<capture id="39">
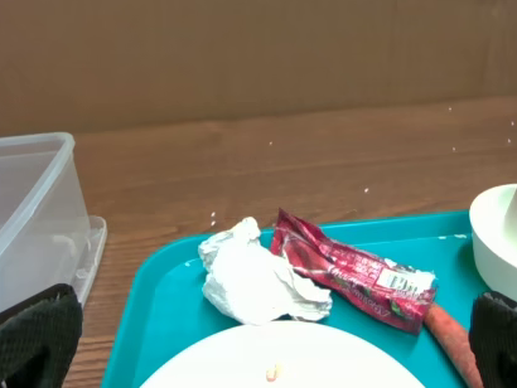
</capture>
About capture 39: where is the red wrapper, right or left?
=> Right.
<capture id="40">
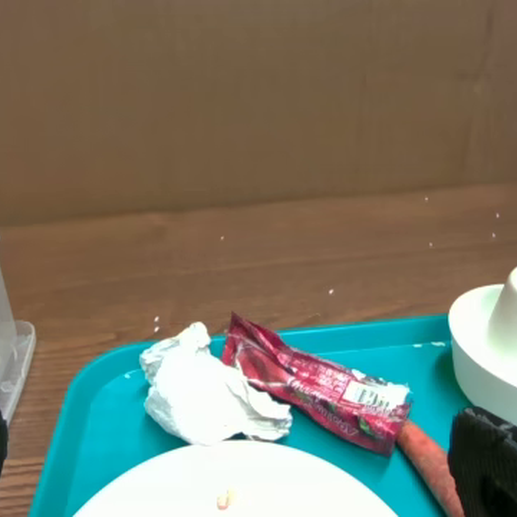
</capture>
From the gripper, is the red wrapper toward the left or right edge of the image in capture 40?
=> Right.
